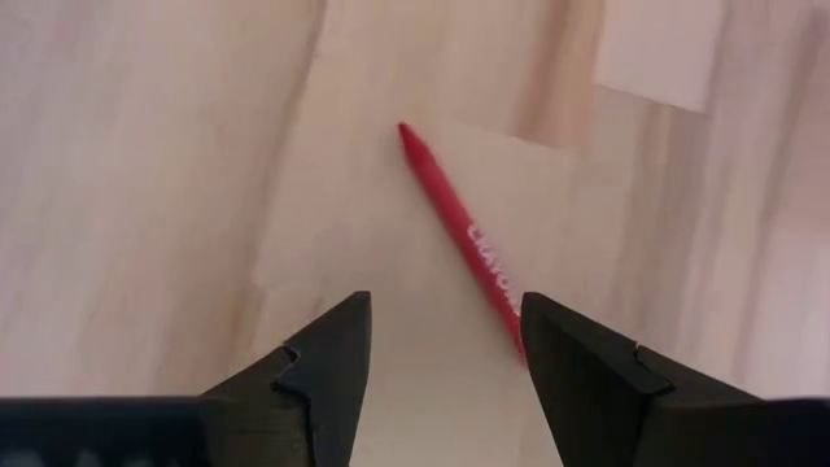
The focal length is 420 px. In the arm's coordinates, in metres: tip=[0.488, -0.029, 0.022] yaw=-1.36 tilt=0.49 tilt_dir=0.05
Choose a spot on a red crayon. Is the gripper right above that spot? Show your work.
Red crayon: at (463, 236)
Spot straight below the gripper: (439, 303)
Gap right in the picture ~ 0.008 m
Gap up in the picture ~ 0.021 m
Picture right, in the arm's axes = (cos(yaw), sin(yaw)) = (cos(-1.36), sin(-1.36)) = (0.209, -0.978)
Picture up, in the arm's axes = (-sin(yaw), cos(yaw)) = (0.978, 0.209)
Move = gap right * picture right + gap up * picture up = 0.008 * (0.209, -0.978) + 0.021 * (0.978, 0.209) = (0.022, -0.003) m
New position = tip + move = (0.488, -0.029) + (0.022, -0.003) = (0.510, -0.032) m
Length of the move = sqrt(0.022**2 + (-0.003)**2) = 0.022 m
Lined up (within 0.02 m)? 0.022 >= 0.02, so no
